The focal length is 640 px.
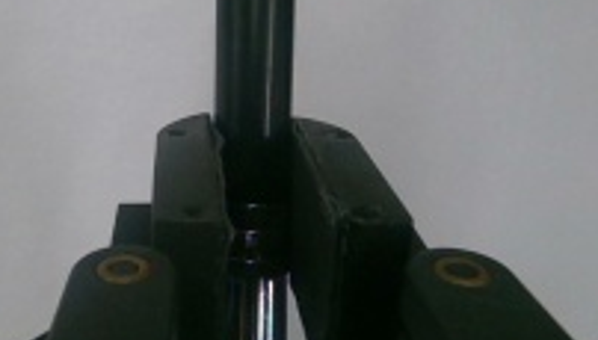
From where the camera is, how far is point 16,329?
0.154m

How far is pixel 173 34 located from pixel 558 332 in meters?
0.143

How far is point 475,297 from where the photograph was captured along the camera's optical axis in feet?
0.242

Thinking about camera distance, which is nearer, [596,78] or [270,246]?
[270,246]

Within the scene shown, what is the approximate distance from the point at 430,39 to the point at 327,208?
14.7cm

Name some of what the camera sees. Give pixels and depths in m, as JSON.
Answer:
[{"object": "thin dark brush", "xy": [256, 34], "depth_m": 0.089}]

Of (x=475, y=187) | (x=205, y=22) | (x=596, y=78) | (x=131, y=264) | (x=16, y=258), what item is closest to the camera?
(x=131, y=264)

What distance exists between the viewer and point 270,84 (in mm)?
92

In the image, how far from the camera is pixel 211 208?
7.8cm

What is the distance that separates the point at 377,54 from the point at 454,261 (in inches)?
5.35

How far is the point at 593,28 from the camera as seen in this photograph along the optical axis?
0.239 meters

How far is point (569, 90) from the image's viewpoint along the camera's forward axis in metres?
0.231

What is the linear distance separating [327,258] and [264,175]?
21 millimetres

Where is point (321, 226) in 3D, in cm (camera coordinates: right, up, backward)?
(0.2, -0.7, -8.4)

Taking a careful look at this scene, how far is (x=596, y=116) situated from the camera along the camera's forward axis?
232mm

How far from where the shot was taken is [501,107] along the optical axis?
220mm

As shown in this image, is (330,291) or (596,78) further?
(596,78)

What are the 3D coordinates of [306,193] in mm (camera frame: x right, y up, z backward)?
(1, -3, -92)
